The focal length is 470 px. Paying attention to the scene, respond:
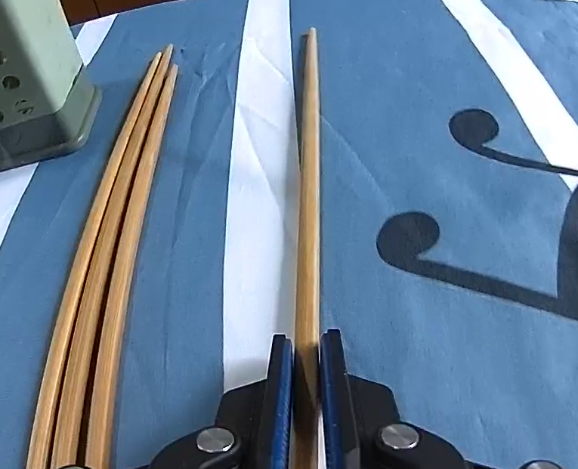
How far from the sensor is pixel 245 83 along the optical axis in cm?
22.9

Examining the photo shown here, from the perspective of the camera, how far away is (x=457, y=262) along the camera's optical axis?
0.147 metres

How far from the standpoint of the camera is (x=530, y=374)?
11.9cm

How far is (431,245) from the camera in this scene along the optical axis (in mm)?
152

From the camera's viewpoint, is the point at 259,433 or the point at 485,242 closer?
the point at 259,433

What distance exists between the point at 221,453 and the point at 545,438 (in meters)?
0.091

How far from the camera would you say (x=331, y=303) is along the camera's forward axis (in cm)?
14.4

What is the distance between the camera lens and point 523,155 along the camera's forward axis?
17.5 cm

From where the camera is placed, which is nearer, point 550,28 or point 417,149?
point 417,149

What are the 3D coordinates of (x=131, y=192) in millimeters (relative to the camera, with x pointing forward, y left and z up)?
(183, 65, 17)

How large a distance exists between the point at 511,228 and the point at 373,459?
110 mm

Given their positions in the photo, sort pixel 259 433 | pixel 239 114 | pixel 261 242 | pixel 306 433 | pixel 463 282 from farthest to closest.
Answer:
pixel 239 114, pixel 261 242, pixel 463 282, pixel 306 433, pixel 259 433

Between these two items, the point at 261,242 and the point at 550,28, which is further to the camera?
the point at 550,28

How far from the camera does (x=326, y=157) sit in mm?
186

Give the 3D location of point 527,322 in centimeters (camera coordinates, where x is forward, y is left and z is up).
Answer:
(12.9, -7.4, -2.8)

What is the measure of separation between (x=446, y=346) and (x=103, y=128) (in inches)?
7.49

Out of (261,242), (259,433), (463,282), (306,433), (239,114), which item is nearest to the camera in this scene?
(259,433)

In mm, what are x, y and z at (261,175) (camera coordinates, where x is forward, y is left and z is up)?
(184, 11, 23)

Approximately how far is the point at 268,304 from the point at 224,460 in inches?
2.97

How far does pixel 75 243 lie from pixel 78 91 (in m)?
0.093

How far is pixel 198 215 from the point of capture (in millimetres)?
175

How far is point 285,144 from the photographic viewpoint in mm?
195

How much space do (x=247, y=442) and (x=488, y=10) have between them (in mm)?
297
